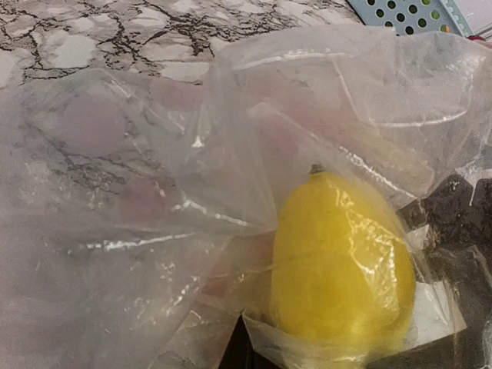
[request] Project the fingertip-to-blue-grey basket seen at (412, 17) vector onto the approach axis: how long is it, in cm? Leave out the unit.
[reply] 15.1
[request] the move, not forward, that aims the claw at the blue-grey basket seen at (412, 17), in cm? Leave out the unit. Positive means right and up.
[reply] 14.3, 16.0
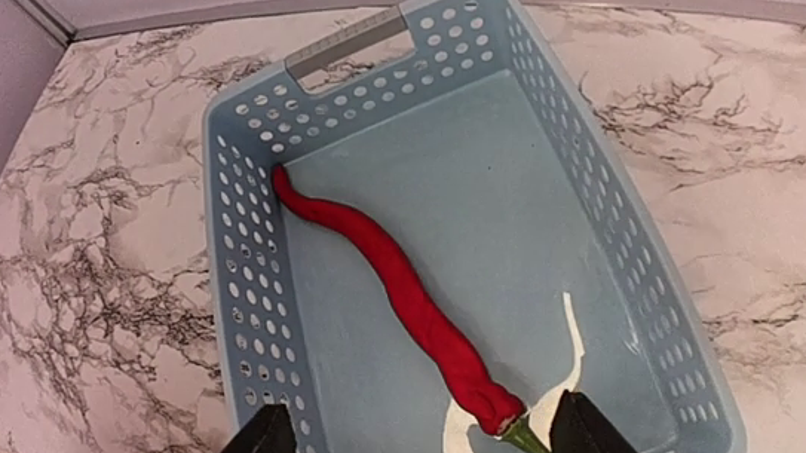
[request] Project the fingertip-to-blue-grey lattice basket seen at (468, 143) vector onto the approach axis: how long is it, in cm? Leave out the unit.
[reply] 25.0
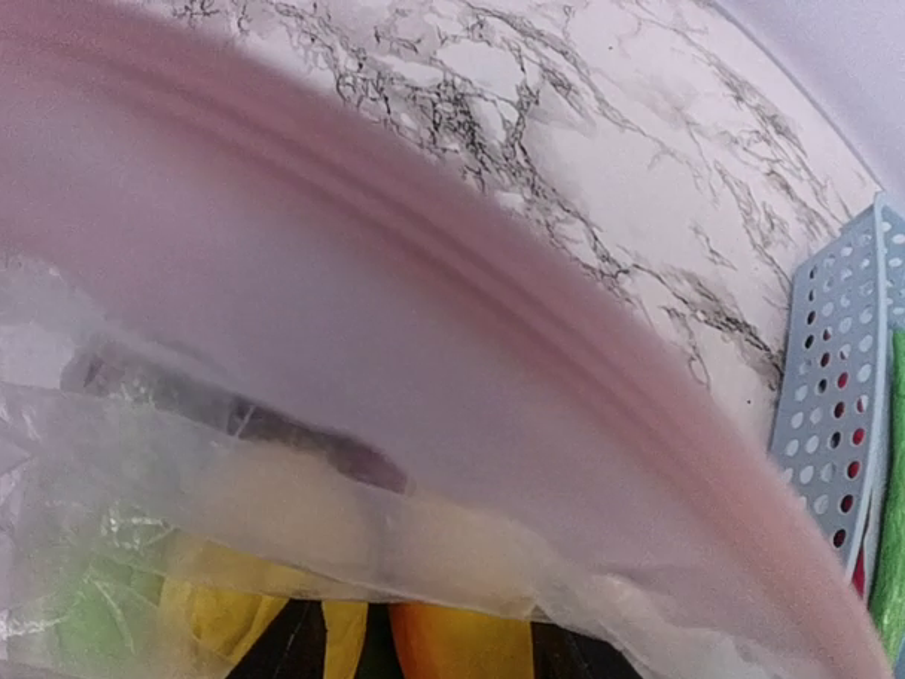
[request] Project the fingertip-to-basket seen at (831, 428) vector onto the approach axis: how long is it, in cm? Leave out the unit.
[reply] 8.4
